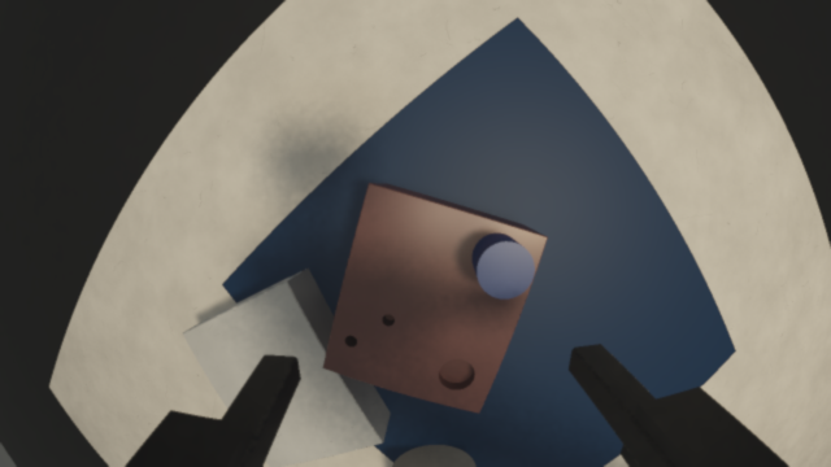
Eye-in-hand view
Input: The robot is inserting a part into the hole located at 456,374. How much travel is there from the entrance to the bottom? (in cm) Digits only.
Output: 0.8
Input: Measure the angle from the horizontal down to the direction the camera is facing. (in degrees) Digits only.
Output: 81
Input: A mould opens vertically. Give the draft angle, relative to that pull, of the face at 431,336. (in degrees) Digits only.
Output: 90
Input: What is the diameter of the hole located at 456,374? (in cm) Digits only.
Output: 2.0
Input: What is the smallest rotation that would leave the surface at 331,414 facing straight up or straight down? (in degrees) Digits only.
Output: 0
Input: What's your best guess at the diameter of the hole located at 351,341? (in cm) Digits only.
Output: 0.7
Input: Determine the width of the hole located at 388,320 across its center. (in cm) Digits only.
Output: 0.7
